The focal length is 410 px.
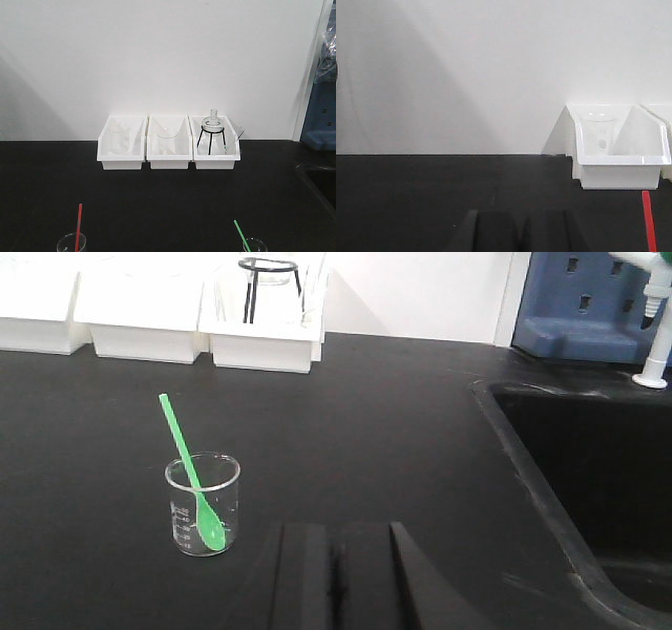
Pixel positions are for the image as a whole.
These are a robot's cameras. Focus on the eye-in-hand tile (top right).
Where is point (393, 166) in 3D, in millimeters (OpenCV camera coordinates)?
(-220, 82, 831)

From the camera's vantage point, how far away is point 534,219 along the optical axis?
0.10 meters

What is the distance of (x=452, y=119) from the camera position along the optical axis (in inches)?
35.15

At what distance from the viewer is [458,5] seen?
0.84 m

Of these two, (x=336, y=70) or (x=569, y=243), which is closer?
(x=569, y=243)

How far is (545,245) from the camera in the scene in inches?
3.67

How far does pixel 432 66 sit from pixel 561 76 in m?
0.27

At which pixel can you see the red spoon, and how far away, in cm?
[650,236], 37.9 cm

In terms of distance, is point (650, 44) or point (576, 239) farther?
point (650, 44)

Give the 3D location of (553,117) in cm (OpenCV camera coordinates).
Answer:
(10.7, -1.8, 88.5)

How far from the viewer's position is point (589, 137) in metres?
0.83

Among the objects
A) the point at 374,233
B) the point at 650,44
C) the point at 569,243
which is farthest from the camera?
the point at 650,44

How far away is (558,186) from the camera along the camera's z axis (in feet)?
2.33

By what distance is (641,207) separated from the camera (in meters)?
0.62

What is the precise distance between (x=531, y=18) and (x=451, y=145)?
12.64 inches

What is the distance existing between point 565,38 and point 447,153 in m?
0.35

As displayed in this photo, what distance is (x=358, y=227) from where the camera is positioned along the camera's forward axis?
58.1 cm

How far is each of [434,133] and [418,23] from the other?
231 millimetres
